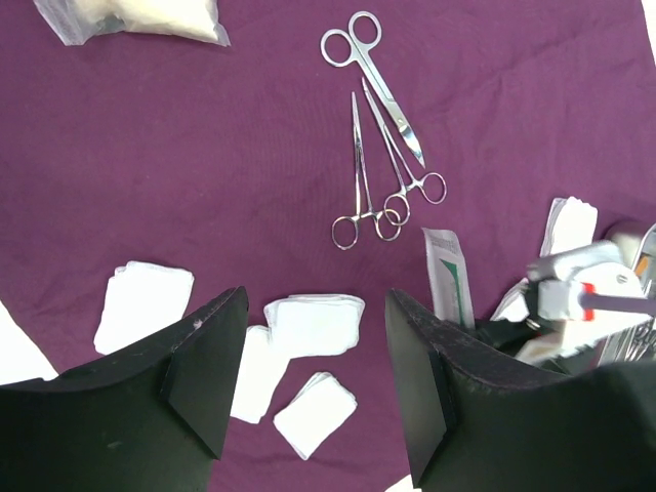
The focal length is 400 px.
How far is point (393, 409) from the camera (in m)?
0.383
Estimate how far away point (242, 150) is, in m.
0.309
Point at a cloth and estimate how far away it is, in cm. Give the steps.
Location: (324, 404)
Endpoints: (288, 442), (341, 386)
Size in pixels = √((341 − 288)² + (442 − 386)²) = 77 px
Physical size ≈ 6.7 cm
Distance = focal length × physical size ÷ size in pixels = 400 × 6.7 ÷ 77 = 34.8 cm
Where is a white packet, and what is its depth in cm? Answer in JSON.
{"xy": [76, 21], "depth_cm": 24.4}
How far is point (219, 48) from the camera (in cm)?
29.2
